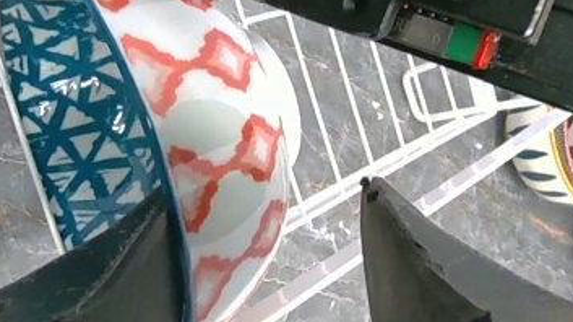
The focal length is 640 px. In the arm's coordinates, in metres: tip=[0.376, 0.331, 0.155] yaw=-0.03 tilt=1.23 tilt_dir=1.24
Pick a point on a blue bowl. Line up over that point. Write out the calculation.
Blue bowl: at (93, 145)
Where the gripper would land: (274, 187)
Error right in the image ≈ -0.023 m
Error up in the image ≈ 0.014 m
Image right, in the arm's axes = (cos(yaw), sin(yaw)) = (cos(-0.03), sin(-0.03)) = (1.000, -0.030)
Image up, in the arm's axes = (-sin(yaw), cos(yaw)) = (0.030, 1.000)
Move = error right · image right + error up · image up = -0.023 · (1.000, -0.030) + 0.014 · (0.030, 1.000) = (-0.023, 0.015) m
New position = tip + move = (0.376, 0.331) + (-0.023, 0.015) = (0.353, 0.346) m
Distance to move = √((-0.023)² + 0.015²) = 0.027 m
Lined up before moving (within 0.02 m)? 0.027 ≥ 0.02, so no
